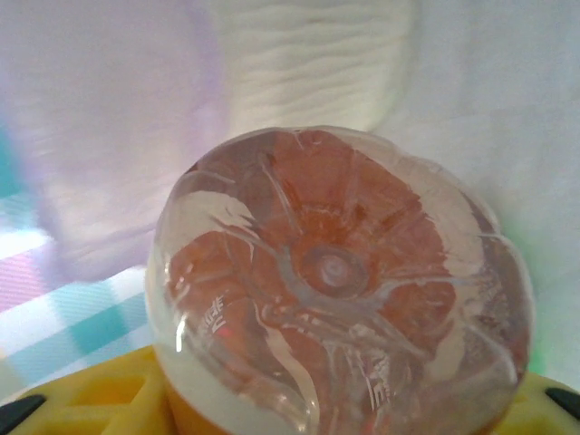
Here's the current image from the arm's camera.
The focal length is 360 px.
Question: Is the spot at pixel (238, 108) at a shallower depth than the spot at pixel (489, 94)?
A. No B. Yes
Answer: B.

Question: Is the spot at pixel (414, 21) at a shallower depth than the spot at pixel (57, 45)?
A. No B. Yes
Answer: A.

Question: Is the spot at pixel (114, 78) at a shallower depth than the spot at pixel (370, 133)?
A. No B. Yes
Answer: B.

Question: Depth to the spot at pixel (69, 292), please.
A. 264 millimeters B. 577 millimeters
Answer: B.

